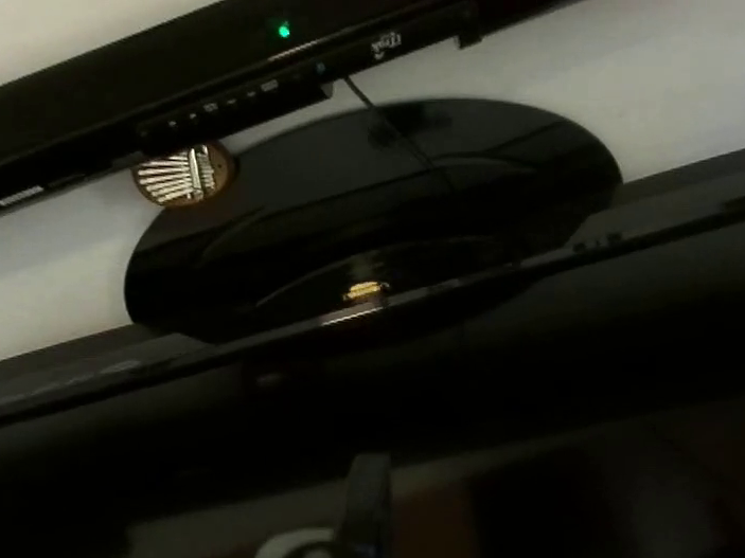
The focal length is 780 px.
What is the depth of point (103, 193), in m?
0.58
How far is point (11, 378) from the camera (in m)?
0.57
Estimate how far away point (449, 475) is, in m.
0.38
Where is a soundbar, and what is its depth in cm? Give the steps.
Position in the image: (243, 60)
Endpoints: (126, 38), (170, 152)
Size in the image = √((170 − 126)² + (152 − 38)²) = 122 px
Real size ≈ 7.9 cm
Depth = focal length × real size / size in the image = 780 × 7.9 / 122 = 50.5 cm
